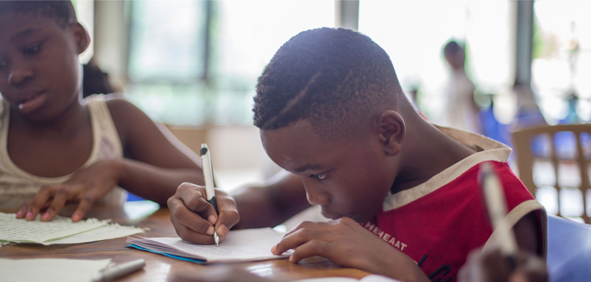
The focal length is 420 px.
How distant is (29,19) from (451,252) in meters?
1.05

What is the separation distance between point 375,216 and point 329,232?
0.28m

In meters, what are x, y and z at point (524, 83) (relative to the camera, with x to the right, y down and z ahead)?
(3.18, -0.79, 5.80)

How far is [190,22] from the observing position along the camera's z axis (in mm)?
5391

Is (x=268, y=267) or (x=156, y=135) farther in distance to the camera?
(x=156, y=135)

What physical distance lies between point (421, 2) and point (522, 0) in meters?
1.56

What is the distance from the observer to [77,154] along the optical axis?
1.18 meters

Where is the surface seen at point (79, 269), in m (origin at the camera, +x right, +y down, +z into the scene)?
(-0.29, 0.17, 0.55)

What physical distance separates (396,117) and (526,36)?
20.8 ft

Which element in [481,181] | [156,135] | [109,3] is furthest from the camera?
[109,3]

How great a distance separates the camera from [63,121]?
3.86 feet

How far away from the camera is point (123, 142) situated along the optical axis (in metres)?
1.31

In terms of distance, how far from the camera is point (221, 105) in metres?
5.75

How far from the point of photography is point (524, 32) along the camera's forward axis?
608 cm

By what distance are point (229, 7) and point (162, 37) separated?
0.95m

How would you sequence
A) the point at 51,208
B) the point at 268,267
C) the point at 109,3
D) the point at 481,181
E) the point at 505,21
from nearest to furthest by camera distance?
1. the point at 481,181
2. the point at 268,267
3. the point at 51,208
4. the point at 109,3
5. the point at 505,21

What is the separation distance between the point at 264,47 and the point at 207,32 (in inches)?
30.8

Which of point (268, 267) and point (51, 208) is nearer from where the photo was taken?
point (268, 267)

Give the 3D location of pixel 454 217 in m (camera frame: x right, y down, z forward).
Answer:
(0.29, 0.14, 0.75)

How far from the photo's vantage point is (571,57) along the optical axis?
18.7 feet

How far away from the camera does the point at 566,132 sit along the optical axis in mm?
1152

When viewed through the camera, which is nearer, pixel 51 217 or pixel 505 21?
pixel 51 217

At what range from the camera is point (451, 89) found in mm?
4035
